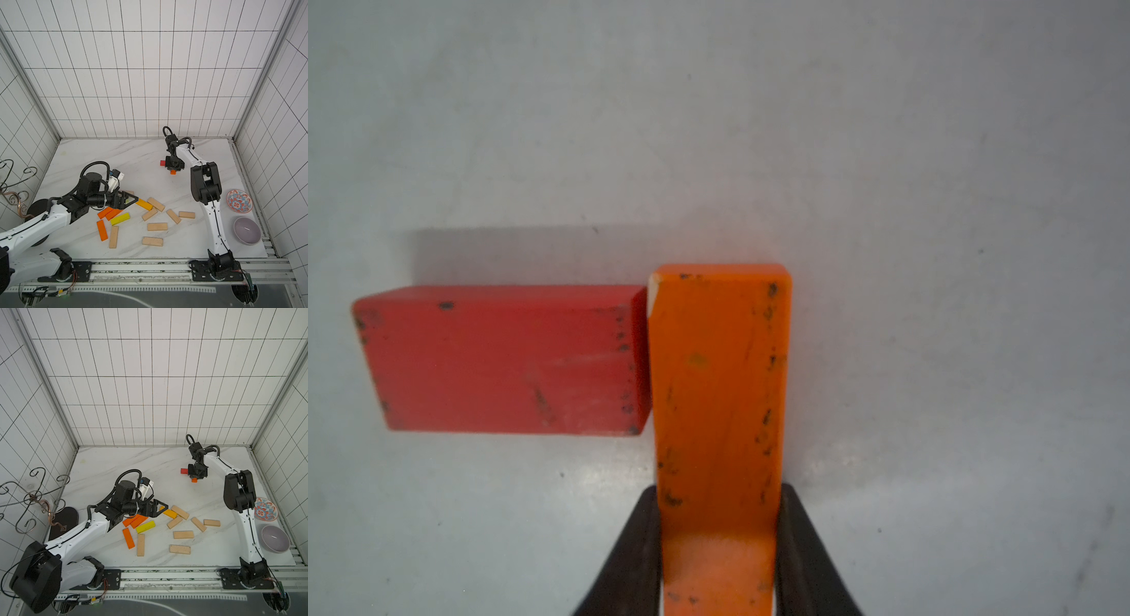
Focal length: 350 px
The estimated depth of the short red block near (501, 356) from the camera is 7 cm.
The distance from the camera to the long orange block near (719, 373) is 7 cm.
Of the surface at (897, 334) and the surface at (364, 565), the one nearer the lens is the surface at (897, 334).
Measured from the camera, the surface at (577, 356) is 7 cm away.
